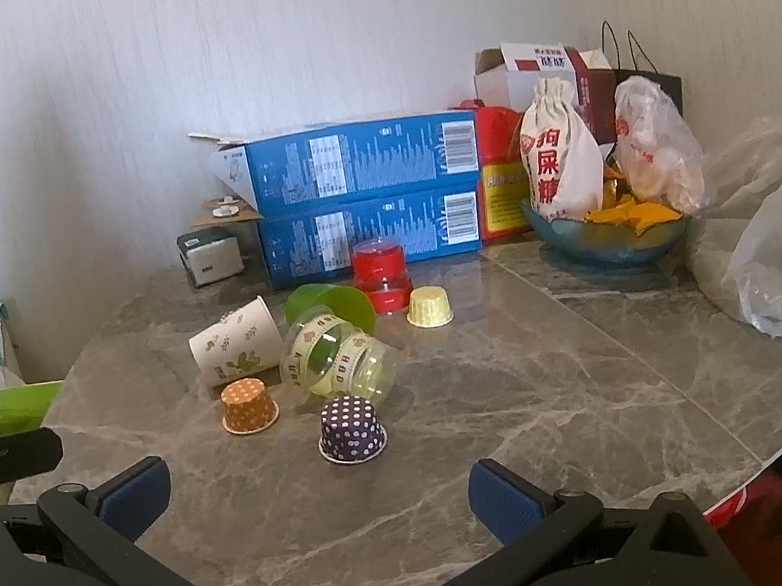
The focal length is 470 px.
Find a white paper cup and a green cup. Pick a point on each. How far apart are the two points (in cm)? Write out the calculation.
White paper cup: at (243, 343), depth ~ 43.1 cm
Green cup: at (345, 301), depth ~ 43.8 cm
Offset in the image plane ~ 10.2 cm
Depth offset = 43.8 - 43.1 = 0.7 cm
Total distance = sqrt(offset in the image plane**2 + depth offset**2) = sqrt(10.2**2 + 0.7**2) = 10.2 cm
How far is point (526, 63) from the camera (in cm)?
67.6
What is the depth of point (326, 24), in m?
0.71
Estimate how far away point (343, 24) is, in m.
0.72
